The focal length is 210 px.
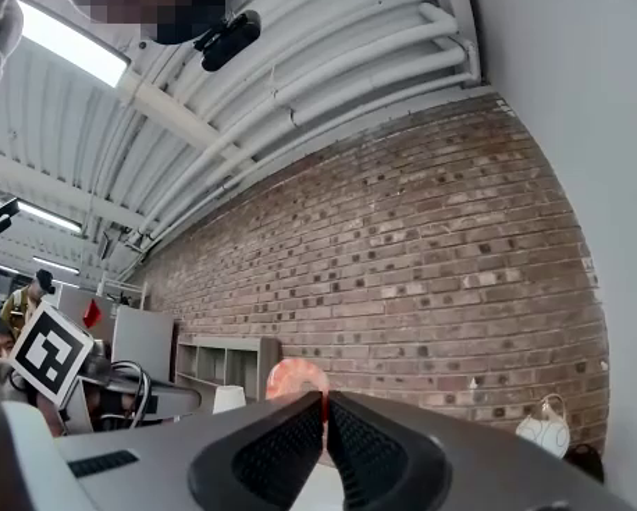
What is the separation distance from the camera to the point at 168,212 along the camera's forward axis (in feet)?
7.19

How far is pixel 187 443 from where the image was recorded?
0.140 ft

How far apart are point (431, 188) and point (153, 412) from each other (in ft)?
3.63

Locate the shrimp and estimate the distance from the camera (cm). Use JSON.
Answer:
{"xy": [295, 379], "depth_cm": 10.9}

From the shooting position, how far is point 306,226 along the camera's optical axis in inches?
47.44

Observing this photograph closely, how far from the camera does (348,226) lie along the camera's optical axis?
1.05 metres

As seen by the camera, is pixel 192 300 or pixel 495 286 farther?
pixel 192 300

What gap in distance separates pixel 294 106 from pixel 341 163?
1.554 ft

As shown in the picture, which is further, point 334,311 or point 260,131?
point 260,131

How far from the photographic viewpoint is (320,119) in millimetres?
1267

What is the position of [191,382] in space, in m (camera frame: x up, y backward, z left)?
(-0.837, -1.153, 0.886)

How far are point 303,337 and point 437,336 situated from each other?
0.59 m

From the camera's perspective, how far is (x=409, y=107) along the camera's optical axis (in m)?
1.17

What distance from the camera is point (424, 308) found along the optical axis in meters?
0.72

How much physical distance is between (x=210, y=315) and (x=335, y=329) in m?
1.04

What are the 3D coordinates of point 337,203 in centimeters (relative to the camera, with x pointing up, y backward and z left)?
(28.1, -114.7, -10.1)

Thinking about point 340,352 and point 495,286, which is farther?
point 340,352

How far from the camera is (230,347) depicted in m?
0.97
